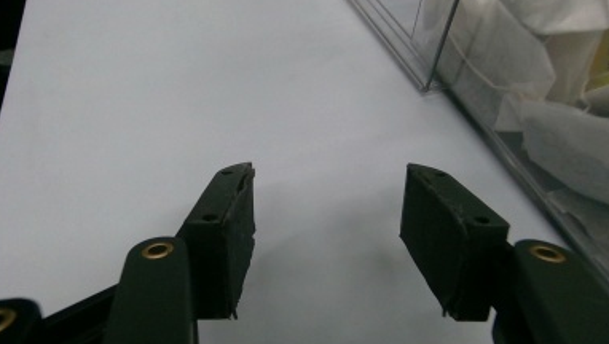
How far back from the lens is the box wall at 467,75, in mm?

138 mm, roughly.

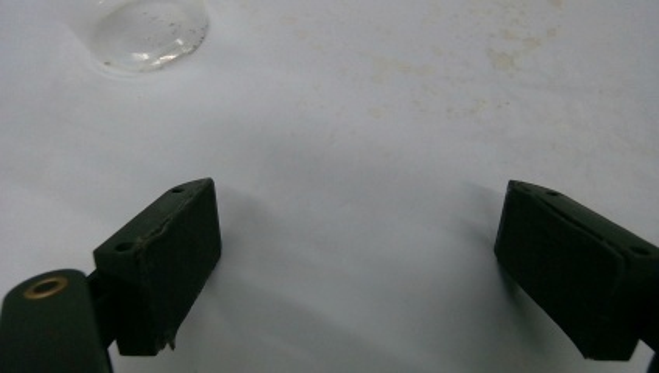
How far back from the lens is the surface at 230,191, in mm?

108 mm, roughly.

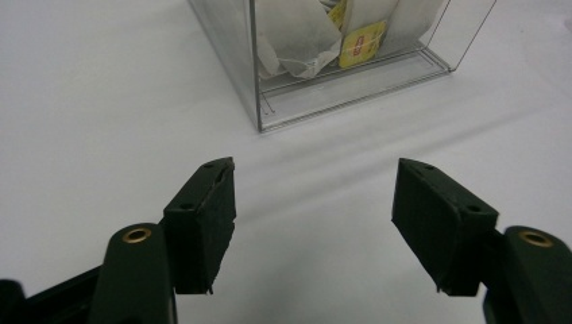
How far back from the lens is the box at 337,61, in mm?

195 mm, roughly.

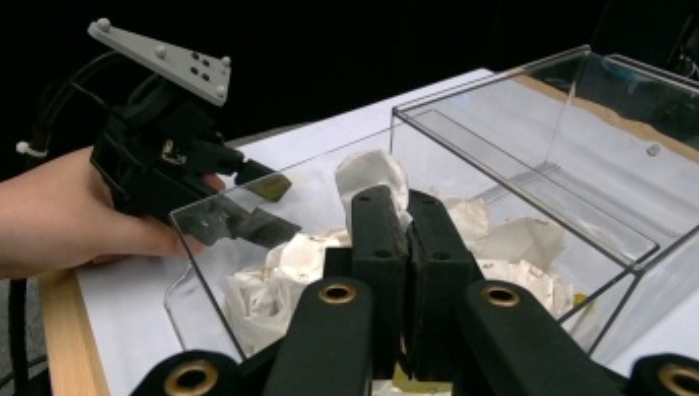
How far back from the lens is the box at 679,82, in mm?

289 mm, roughly.

